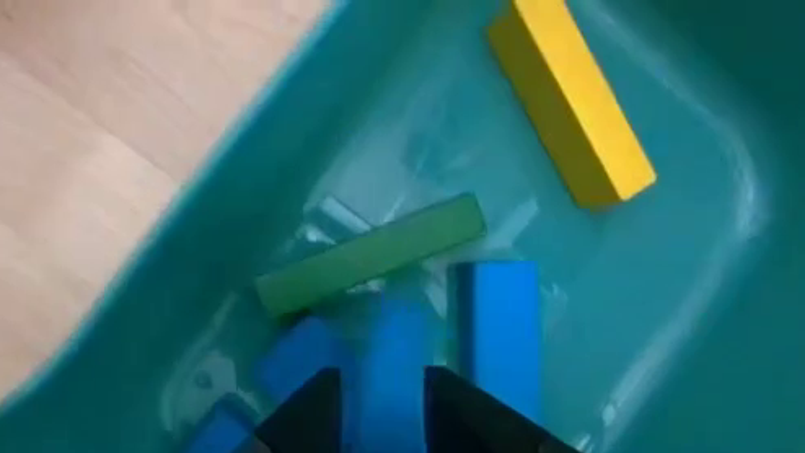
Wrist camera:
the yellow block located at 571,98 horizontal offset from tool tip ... Right by 6.6 cm.
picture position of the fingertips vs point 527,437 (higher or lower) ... Higher.
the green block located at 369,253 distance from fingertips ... 6.7 cm.
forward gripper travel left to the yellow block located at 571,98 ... 8.6 cm.
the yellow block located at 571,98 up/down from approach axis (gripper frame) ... Up by 5.6 cm.
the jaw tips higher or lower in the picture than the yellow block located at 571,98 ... Lower.
